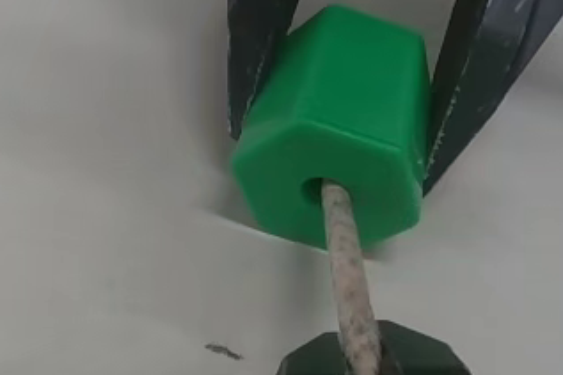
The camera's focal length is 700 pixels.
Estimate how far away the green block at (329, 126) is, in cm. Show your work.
True size: about 3.0 cm
Edge pixels: (246, 122), (425, 132)
Apparent size = sqrt((425 - 246)^2 + (132 - 122)^2) = 179 px
Depth = focal length * true size / apparent size = 700 * 3.0 / 179 = 11.7 cm
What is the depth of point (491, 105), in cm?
12.2
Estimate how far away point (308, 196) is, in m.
0.116
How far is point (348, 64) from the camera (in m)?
0.113
